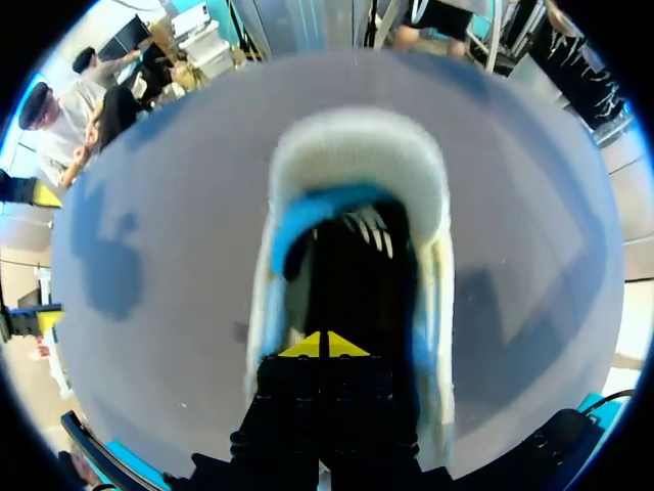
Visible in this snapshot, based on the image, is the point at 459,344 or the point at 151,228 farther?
the point at 151,228

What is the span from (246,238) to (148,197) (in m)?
0.152

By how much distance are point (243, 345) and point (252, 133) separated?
19.2 cm

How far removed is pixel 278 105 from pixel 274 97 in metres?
0.016

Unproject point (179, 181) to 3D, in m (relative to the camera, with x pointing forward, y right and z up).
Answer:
(0.181, -0.153, 0.072)

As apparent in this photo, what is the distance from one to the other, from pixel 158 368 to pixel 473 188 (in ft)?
1.221

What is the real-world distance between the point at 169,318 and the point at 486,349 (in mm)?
302

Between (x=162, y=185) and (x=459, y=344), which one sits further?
(x=162, y=185)

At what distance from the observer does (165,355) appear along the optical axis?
16.2 centimetres

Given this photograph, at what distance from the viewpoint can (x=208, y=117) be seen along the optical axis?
188mm

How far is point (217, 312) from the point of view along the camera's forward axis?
162 mm

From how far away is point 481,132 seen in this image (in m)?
0.161

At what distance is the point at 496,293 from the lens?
0.145 metres

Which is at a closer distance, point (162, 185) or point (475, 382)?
point (475, 382)

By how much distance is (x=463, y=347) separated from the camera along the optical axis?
0.142 metres

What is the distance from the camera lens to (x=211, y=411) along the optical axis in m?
0.151

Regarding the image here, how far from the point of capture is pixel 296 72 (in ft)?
0.607

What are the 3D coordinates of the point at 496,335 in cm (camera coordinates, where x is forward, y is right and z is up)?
(14.0, 15.5, -7.7)

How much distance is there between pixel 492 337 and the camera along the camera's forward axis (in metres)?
0.140

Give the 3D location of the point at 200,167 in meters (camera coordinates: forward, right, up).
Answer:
(0.180, -0.125, 0.083)

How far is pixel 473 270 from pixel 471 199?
0.203 feet
